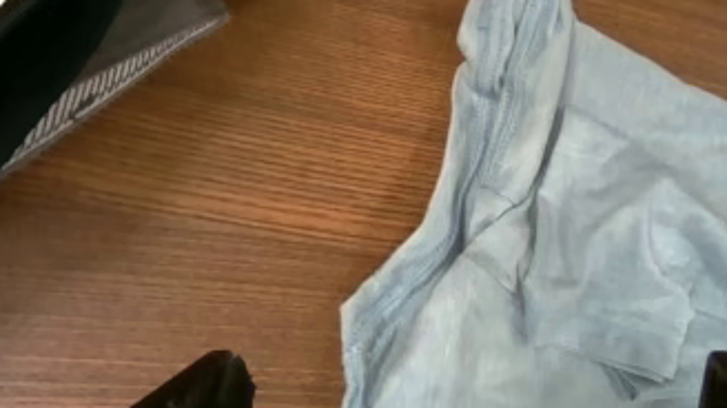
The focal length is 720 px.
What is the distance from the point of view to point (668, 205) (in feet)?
0.998

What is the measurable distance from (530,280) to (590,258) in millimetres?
31

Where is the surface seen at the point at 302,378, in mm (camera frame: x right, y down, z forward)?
(-22, 68, 300)

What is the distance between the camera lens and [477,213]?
0.295 m

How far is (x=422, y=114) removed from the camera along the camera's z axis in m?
0.312

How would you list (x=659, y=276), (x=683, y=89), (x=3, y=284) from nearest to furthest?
1. (x=3, y=284)
2. (x=659, y=276)
3. (x=683, y=89)

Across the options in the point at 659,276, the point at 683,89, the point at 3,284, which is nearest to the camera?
the point at 3,284

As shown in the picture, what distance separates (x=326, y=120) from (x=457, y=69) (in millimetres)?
59

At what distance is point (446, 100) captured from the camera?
31.4 centimetres

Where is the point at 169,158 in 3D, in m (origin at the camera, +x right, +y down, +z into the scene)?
(-0.073, -0.018, 0.294)

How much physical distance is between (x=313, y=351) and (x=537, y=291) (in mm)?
94

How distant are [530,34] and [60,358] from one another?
220 mm

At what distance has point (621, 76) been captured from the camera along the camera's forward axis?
323 mm

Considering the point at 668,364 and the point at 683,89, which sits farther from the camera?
the point at 683,89

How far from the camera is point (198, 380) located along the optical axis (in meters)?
0.089

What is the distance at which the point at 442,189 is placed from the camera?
0.299 metres

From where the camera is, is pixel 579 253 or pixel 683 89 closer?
pixel 579 253

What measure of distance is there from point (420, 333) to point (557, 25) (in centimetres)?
14.1

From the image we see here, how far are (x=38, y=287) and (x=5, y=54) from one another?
118mm

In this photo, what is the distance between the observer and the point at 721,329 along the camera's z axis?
1.067 feet

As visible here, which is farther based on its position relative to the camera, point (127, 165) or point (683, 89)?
point (683, 89)

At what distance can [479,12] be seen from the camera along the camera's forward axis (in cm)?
30.1

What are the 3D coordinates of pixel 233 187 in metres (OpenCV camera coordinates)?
(-0.050, -0.007, 0.297)
